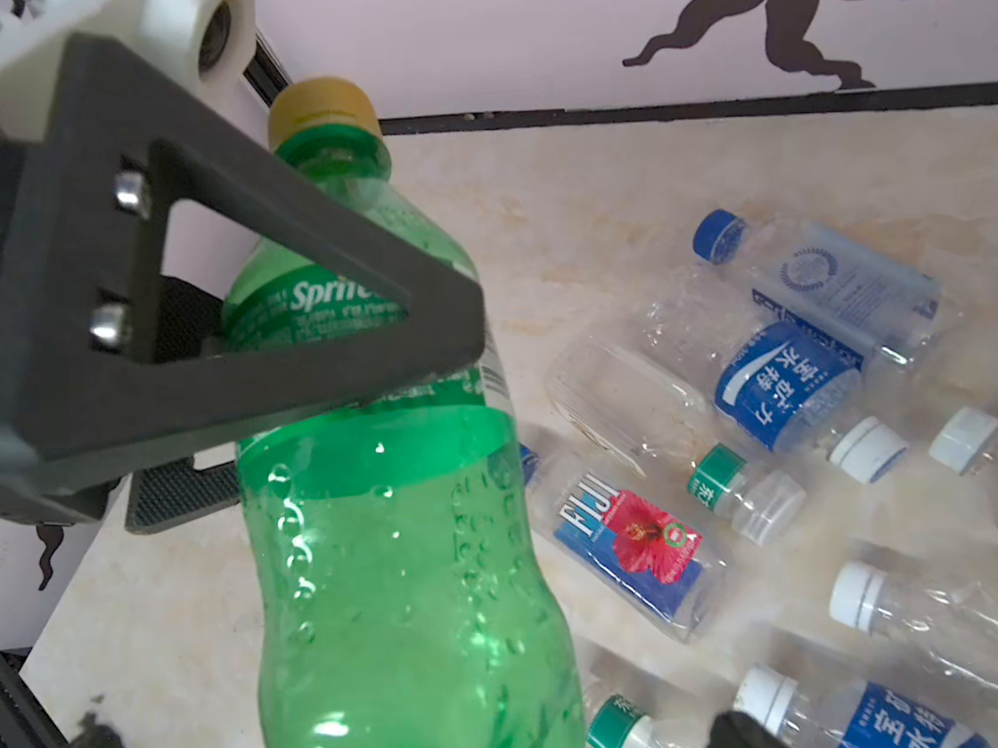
Tap the green plastic bottle near 378,520 on its left side, camera view. Does the green plastic bottle near 378,520 end up closer or farther, relative to the blue-capped bottle near 864,302? -> closer
If you spun the picture half a turn, which of the green plastic bottle near 378,520 or the blue-capped bottle near 864,302 would sit higher in the frame? -> the green plastic bottle
Splitting the image with a vertical line between the blue-capped bottle near 864,302 and the green plastic bottle near 378,520, is the green plastic bottle near 378,520 in the right or left part? -> left
